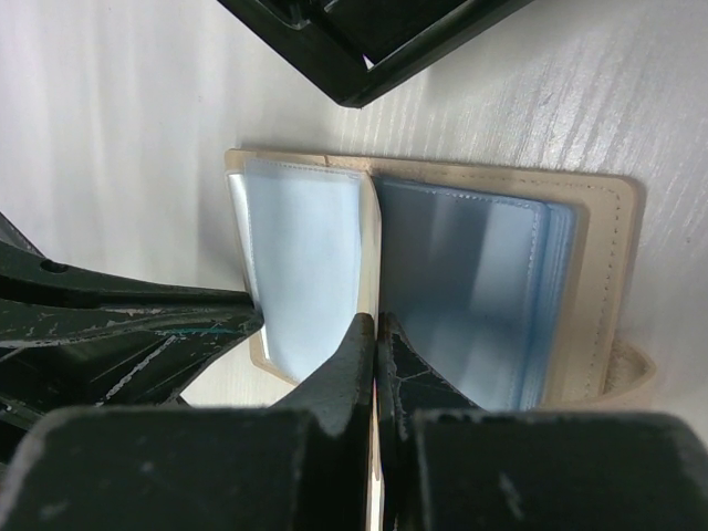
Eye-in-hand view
range to the spot at column 91, row 330 = 17.4 cm
the spot at column 392, row 397 camera distance = 8.1 cm
the spot at column 493, row 120 depth (from camera) = 13.1 cm
the spot at column 91, row 330 to the spot at column 55, row 326 straight line = 1.1 cm
the spot at column 371, row 345 distance to camera = 11.2 cm
camera-to-spot at column 579, row 77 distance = 11.4 cm
the spot at column 106, row 306 depth from viewpoint = 18.9 cm
